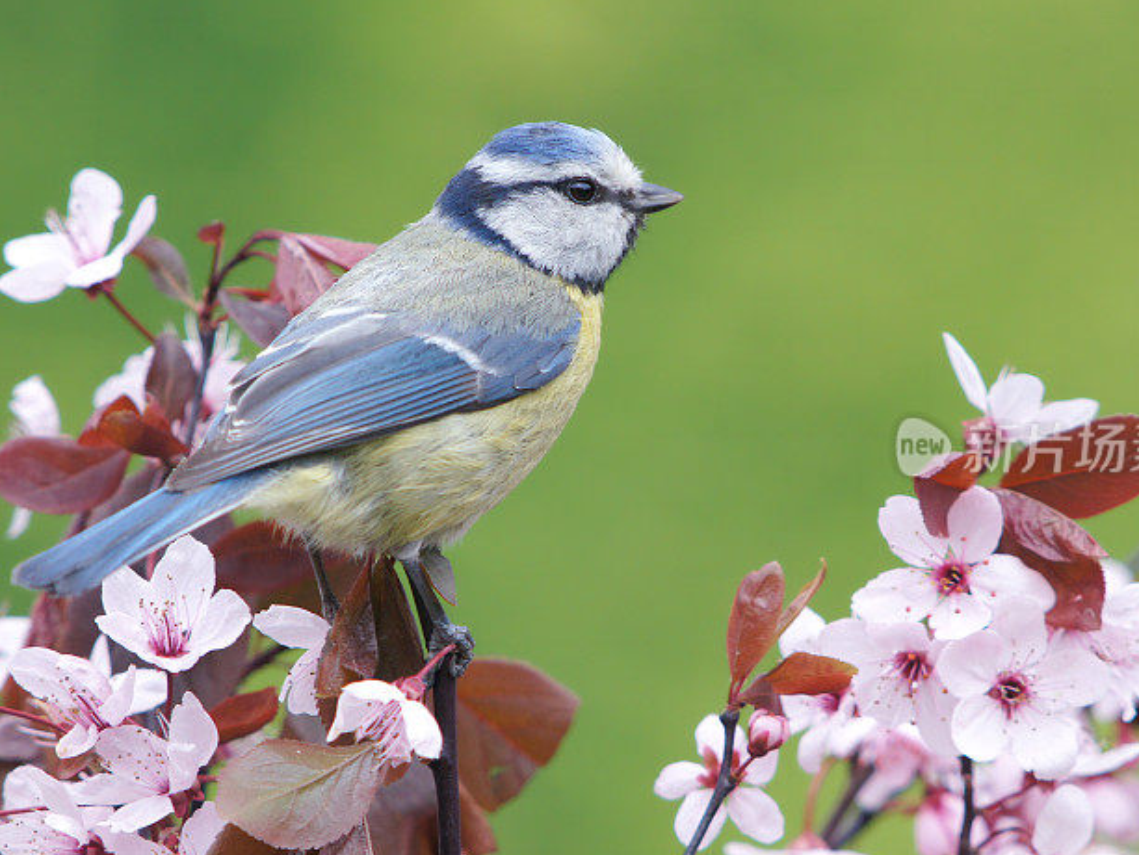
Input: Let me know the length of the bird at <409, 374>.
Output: roughly 4.3 inches
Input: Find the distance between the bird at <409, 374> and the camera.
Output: roughly 14.3 inches
